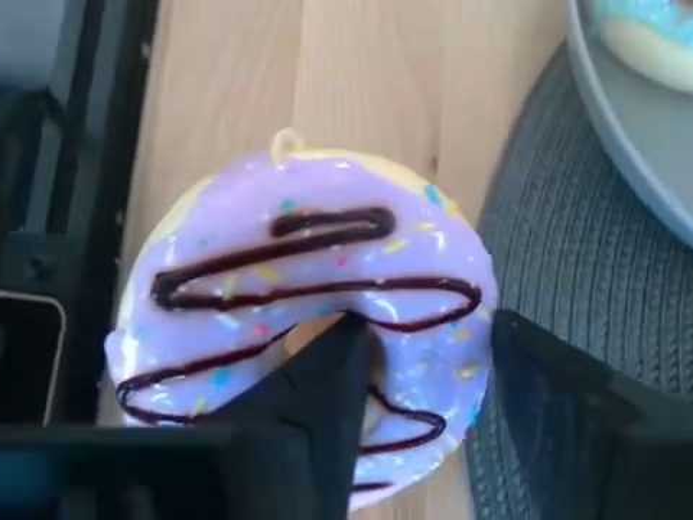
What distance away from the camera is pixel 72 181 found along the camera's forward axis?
0.497 ft

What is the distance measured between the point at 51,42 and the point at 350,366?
0.506 feet

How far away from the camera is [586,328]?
127 millimetres

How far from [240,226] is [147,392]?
0.038m

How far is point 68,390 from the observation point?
0.138 metres

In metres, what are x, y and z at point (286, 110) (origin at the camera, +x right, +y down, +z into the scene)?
(-0.019, -0.048, 0.153)

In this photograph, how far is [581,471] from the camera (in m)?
0.066

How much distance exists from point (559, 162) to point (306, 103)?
0.081 meters

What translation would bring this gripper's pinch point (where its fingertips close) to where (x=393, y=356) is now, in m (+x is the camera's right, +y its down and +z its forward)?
(-0.011, 0.002, -0.008)

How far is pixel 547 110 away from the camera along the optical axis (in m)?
0.139

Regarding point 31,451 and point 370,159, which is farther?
point 370,159

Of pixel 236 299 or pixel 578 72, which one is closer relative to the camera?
pixel 236 299

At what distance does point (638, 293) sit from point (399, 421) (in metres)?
0.081

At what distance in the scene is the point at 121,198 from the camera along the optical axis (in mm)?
154

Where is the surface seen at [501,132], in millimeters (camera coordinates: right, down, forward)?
(49, -40, 142)

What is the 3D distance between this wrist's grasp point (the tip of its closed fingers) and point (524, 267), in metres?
0.043

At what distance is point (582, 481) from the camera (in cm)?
6.5

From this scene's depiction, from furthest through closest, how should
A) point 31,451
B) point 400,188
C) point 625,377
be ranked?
point 400,188 > point 625,377 > point 31,451

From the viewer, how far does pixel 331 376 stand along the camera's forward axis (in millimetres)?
73

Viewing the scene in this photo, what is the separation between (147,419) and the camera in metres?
0.097

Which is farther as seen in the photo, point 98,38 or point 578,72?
point 98,38

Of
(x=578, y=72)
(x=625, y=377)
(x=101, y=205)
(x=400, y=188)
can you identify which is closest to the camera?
(x=625, y=377)

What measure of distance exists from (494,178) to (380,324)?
6.8cm

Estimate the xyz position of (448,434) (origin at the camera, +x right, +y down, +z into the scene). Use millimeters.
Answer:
(23, 40, 105)

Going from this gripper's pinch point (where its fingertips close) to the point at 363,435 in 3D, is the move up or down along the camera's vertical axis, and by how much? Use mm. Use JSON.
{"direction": "down", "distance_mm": 20}

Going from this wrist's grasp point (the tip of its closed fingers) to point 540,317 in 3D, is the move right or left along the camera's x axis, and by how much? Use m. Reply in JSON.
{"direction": "right", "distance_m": 0.034}
